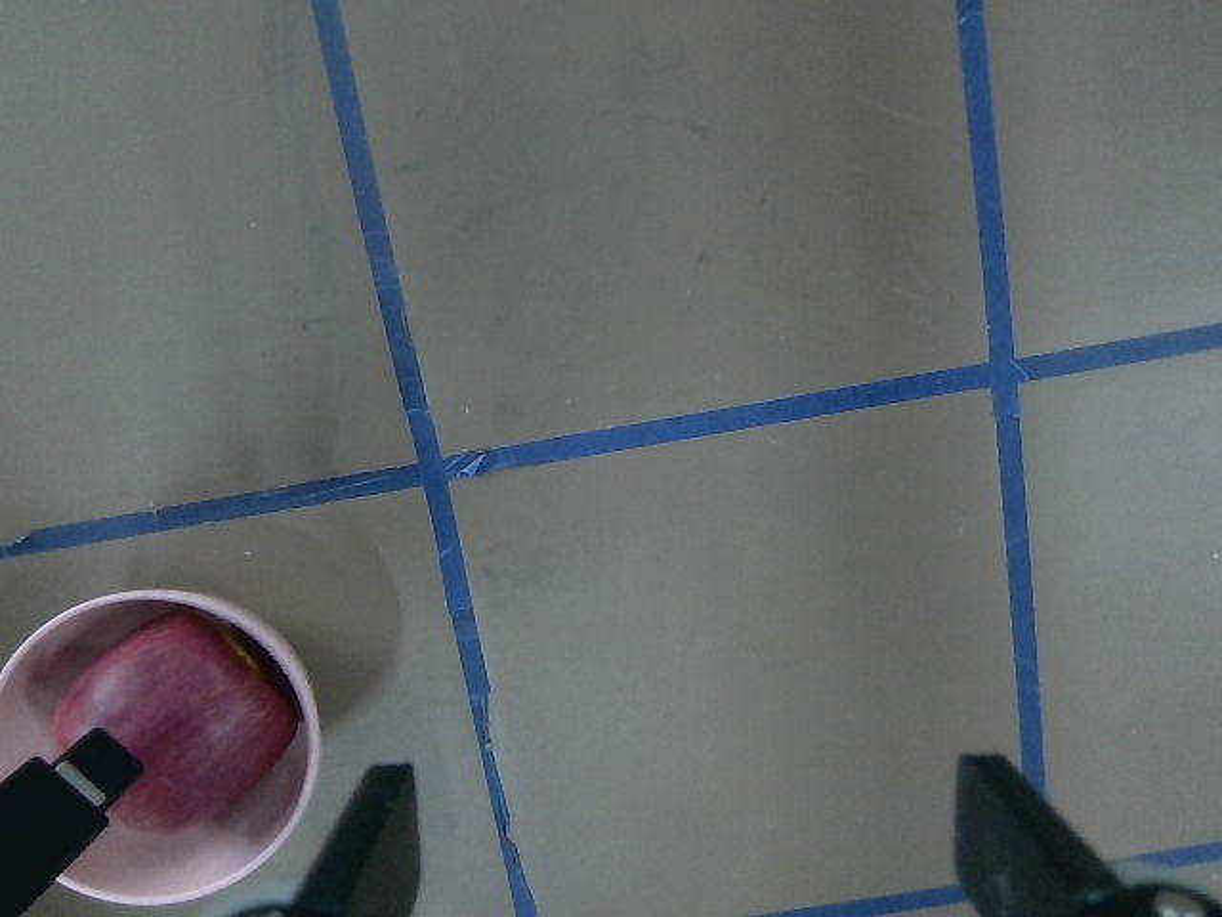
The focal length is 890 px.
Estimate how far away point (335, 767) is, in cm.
39.5
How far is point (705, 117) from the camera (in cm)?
33.5
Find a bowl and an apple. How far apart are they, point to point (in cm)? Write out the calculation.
Bowl: pixel (128, 868), depth: about 35.1 cm
Apple: pixel (193, 698), depth: about 33.4 cm
Difference across the image: about 8.0 cm
Depth difference = 35.1 - 33.4 = 1.7 cm
Distance = sqrt(difference across the image^2 + depth difference^2) = sqrt(8.0^2 + 1.7^2) = 8.2 cm
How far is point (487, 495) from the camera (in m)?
0.366
